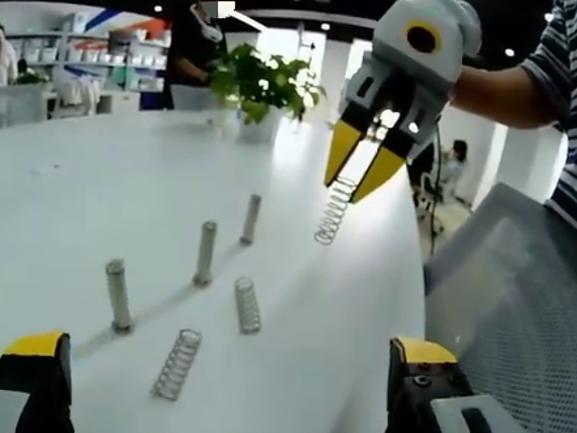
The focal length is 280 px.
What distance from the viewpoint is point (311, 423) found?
13.6cm

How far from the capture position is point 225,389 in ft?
0.472

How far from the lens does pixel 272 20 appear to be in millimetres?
4695

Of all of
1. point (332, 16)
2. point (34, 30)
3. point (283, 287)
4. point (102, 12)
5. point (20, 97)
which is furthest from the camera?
point (332, 16)

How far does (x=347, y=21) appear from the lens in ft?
13.339

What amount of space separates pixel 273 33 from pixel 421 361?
19.955 feet

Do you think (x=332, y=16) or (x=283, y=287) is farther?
(x=332, y=16)

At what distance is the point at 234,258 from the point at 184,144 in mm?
492

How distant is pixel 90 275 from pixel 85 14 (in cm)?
517.3

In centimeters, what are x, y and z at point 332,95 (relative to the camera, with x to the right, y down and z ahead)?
(85.8, -214.5, 461.8)

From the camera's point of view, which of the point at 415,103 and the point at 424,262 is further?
the point at 424,262

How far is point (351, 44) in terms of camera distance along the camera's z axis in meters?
4.347

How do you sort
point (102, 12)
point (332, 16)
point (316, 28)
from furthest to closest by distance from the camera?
point (316, 28) > point (332, 16) > point (102, 12)

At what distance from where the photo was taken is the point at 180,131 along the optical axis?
815 mm

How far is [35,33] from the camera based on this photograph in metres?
2.053

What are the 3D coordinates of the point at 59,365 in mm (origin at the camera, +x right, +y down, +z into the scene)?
(-72, 52, 57)

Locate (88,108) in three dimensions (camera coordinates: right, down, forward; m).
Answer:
(-1.863, -1.048, 1.973)

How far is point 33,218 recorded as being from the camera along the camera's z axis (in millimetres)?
218

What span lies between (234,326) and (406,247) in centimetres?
31.2

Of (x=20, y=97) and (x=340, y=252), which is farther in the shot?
(x=20, y=97)

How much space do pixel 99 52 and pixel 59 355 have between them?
5.127 meters

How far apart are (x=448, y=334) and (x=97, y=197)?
471mm

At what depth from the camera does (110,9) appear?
296.5 cm
